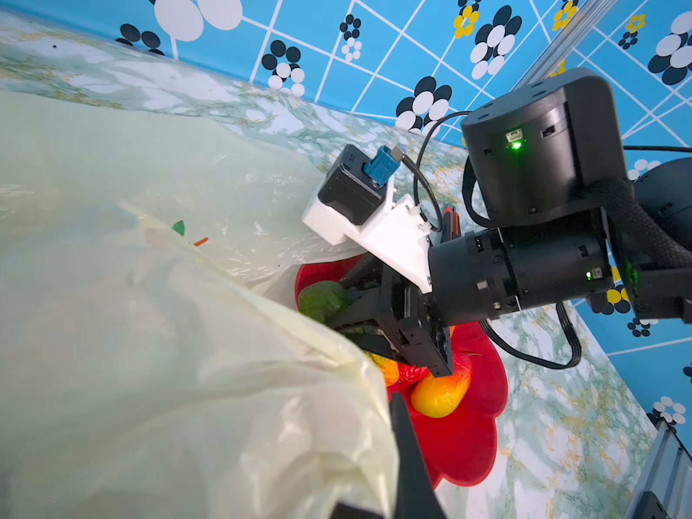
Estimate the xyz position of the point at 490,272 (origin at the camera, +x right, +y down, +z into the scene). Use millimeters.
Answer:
(89, 7, 168)

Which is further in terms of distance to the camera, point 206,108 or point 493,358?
point 206,108

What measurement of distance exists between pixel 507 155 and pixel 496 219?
3.8 centimetres

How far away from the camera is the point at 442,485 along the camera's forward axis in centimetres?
28.7

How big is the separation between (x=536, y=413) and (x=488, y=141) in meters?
0.40

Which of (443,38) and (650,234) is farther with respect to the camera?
(443,38)

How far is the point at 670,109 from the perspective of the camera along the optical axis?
1.513 feet

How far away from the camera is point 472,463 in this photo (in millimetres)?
260

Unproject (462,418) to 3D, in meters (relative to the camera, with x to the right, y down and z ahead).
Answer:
(0.123, 0.154, 0.299)

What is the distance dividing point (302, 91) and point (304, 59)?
0.173 ft

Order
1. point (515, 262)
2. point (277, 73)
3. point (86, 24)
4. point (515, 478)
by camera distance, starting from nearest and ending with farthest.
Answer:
1. point (515, 262)
2. point (515, 478)
3. point (86, 24)
4. point (277, 73)

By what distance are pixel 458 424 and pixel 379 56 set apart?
1.884 feet

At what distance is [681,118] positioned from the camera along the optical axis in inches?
17.71

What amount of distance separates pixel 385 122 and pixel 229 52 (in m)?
0.33

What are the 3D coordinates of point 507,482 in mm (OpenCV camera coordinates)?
(181, 230, 314)

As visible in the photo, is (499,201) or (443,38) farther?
(443,38)

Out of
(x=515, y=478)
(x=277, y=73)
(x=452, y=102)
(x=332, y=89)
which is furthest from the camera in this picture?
(x=452, y=102)

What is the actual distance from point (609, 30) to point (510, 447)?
79.5 centimetres

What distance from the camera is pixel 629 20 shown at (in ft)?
1.64

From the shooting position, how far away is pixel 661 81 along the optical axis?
1.534 ft

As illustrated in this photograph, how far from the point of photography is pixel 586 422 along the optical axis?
1.357ft

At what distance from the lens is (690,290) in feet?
0.36

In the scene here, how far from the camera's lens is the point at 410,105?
2.102ft
